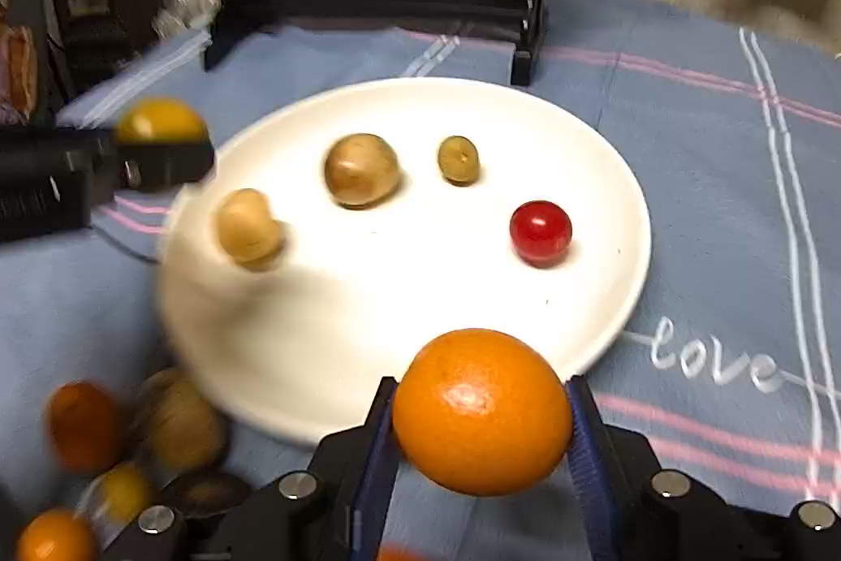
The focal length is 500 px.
Spin the picture half a turn in its own plane. Which side of the pale round fruit at (360, 168) is the red tomato at (541, 227) on then, left or right?
left

If a person looks straight into the lens, is the red tomato at (541, 227) on their left side relative to the pale round fruit at (360, 168)?
yes

Turning the image 90 degrees counterclockwise, in which half would the white oval plate at (292, 348) land, bottom or top?
bottom

